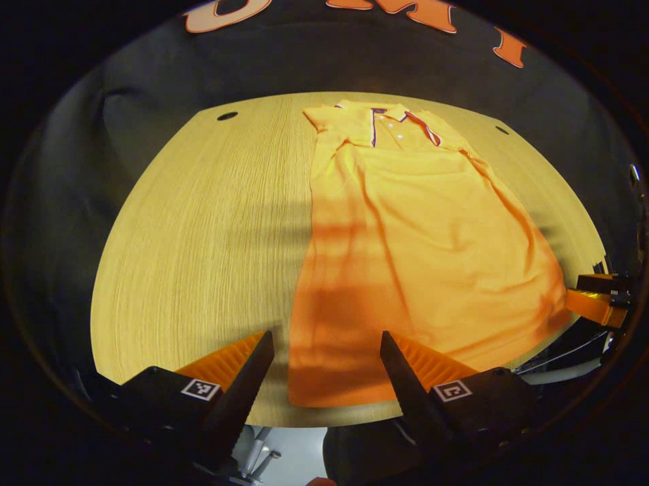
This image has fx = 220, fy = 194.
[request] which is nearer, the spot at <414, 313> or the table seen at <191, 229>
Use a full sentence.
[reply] Looking at the spot at <414, 313> and the table seen at <191, 229>, what sits nearer the lens is the spot at <414, 313>.
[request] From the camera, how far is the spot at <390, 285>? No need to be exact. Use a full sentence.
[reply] The spot at <390, 285> is at a depth of 20cm.
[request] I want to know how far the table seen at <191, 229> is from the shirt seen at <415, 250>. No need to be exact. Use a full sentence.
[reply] The actual distance between the table seen at <191, 229> and the shirt seen at <415, 250> is close to 28cm.
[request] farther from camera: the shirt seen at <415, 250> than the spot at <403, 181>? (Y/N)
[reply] N
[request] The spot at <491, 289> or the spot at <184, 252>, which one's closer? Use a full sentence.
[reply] From the camera's viewpoint, the closer of the spot at <184, 252> and the spot at <491, 289> is the spot at <491, 289>.
